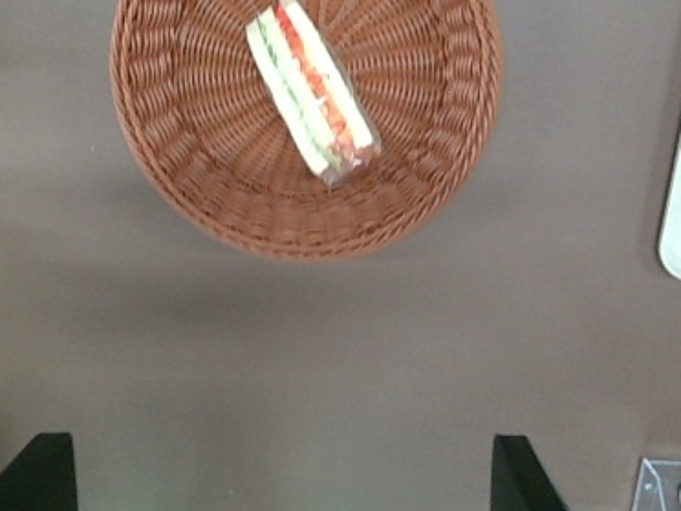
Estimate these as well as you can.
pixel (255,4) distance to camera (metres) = 0.551
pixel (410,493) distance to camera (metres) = 0.712
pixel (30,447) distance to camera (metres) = 0.141
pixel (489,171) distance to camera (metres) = 0.605
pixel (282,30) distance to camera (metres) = 0.515
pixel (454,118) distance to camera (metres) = 0.556
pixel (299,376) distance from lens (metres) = 0.669
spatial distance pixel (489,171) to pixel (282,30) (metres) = 0.214
